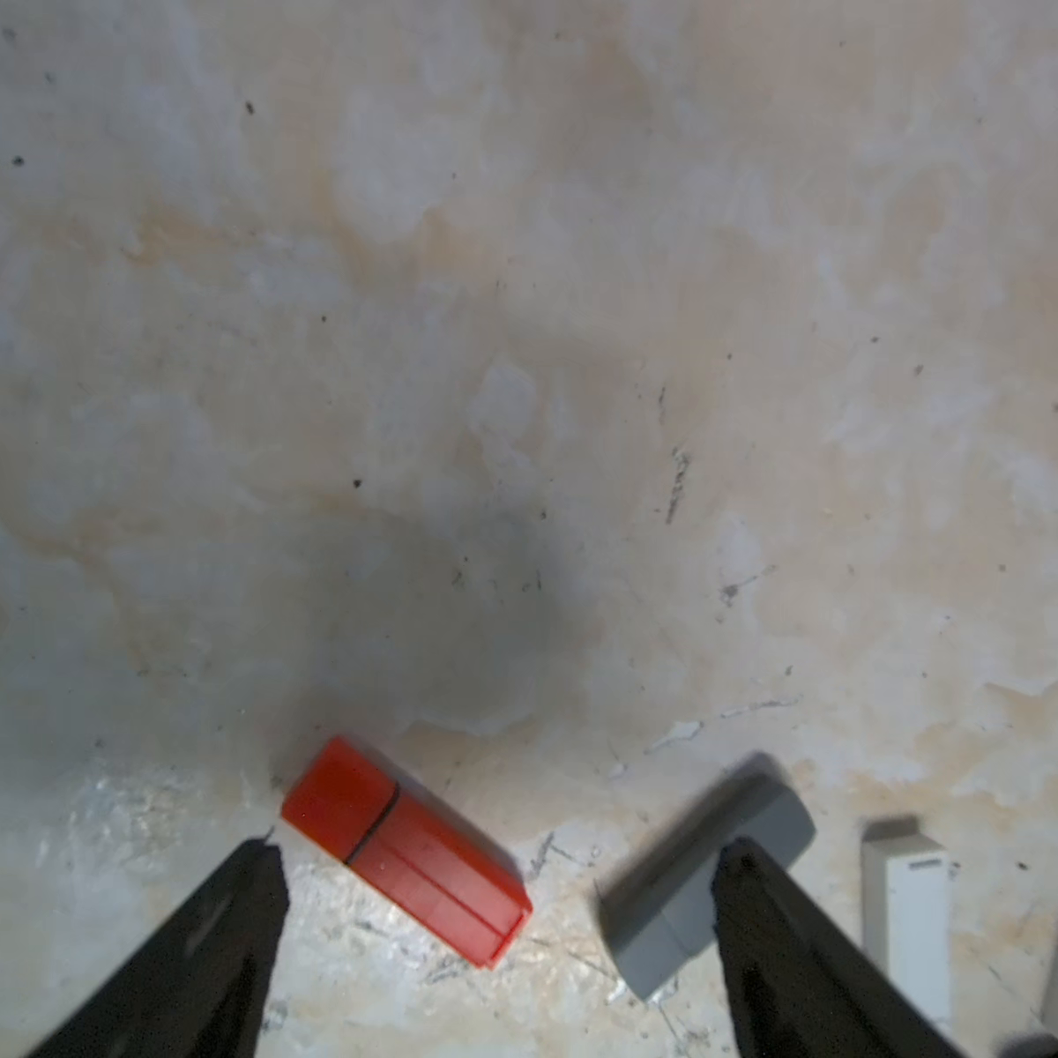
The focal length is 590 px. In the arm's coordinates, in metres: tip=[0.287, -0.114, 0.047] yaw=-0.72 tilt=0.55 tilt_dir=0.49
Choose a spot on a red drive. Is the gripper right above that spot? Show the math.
Red drive: at (351, 806)
Spot straight below the gripper: (479, 782)
Error right in the image ≈ -0.027 m
Error up in the image ≈ -0.001 m
Image right, in the arm's axes = (cos(yaw), sin(yaw)) = (cos(-0.72), sin(-0.72)) = (0.752, -0.659)
Image up, in the arm's axes = (-sin(yaw), cos(yaw)) = (0.659, 0.752)
Move = error right × image right + error up × image up = -0.027 × (0.752, -0.659) + (-0.001) × (0.659, 0.752) = (-0.021, 0.017) m
Goal = tip + move = (0.287, -0.114) + (-0.021, 0.017) = (0.266, -0.097) m
Length of the move = √((-0.021)² + 0.017²) = 0.027 m
Lined up (within 0.02 m)? 0.027 ≥ 0.02, so no
